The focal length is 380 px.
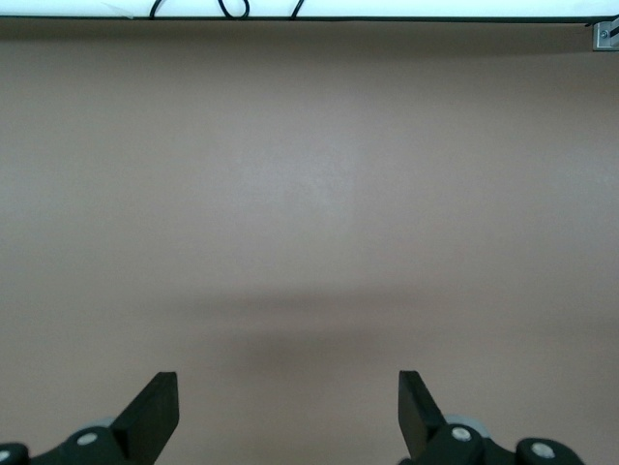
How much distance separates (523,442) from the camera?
3.86 inches

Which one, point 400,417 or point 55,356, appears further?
point 55,356

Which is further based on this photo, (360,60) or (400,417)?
(360,60)

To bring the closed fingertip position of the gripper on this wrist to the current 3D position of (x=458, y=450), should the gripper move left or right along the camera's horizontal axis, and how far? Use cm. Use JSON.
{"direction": "right", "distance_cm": 4.8}

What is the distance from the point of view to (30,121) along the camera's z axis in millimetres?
576

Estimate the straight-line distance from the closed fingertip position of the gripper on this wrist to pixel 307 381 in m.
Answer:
0.465

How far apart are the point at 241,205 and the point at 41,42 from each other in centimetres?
39.7

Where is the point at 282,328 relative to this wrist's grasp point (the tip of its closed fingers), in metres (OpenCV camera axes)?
(-0.037, 0.084, 0.431)

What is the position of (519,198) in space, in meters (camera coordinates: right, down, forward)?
(0.336, -0.063, 0.603)

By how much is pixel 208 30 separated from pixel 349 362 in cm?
57.0

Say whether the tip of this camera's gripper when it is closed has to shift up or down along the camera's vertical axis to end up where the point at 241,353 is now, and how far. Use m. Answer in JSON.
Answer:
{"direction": "down", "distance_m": 0.122}

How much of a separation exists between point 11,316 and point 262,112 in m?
0.506

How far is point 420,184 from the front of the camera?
1.960ft

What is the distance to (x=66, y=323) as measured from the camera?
585 millimetres

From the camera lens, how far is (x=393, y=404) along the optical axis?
60.3 cm

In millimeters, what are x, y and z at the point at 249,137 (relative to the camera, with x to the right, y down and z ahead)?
(-100, -156, 587)

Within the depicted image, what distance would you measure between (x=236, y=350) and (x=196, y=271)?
0.139 meters

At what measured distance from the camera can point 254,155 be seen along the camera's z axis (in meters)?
0.588

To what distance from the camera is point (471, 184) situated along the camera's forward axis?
60.0 centimetres

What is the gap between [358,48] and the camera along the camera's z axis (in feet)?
1.939

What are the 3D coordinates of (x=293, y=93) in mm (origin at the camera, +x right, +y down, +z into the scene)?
(-30, -225, 589)

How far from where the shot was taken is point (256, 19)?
58.7cm

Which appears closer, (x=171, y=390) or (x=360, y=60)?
(x=171, y=390)

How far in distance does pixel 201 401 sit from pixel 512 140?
650mm

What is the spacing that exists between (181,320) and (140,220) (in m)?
0.169
